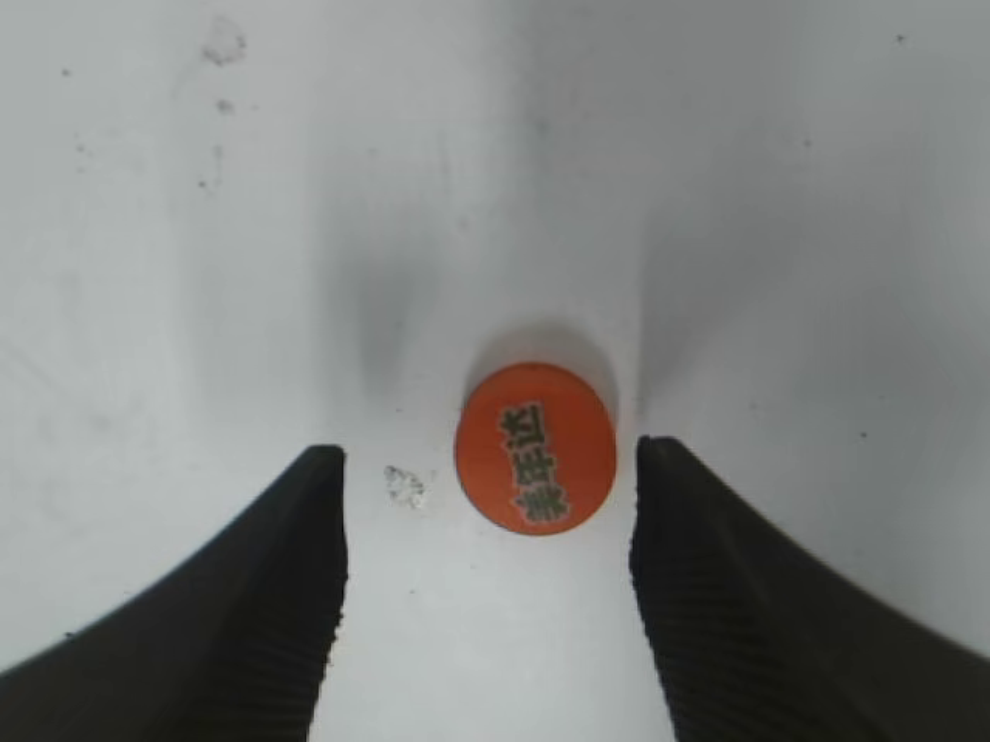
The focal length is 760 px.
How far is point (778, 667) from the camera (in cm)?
6.7
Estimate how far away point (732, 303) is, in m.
0.132
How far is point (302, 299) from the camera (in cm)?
13.8
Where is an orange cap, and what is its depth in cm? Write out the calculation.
Pixel: (534, 449)
Opposite edges: (535, 364), (535, 534)
Apparent span = 534 - 364 = 170 px
True span ~ 2.9 cm
Depth = focal length * true span / apparent span = 760 * 2.9 / 170 = 13.0 cm
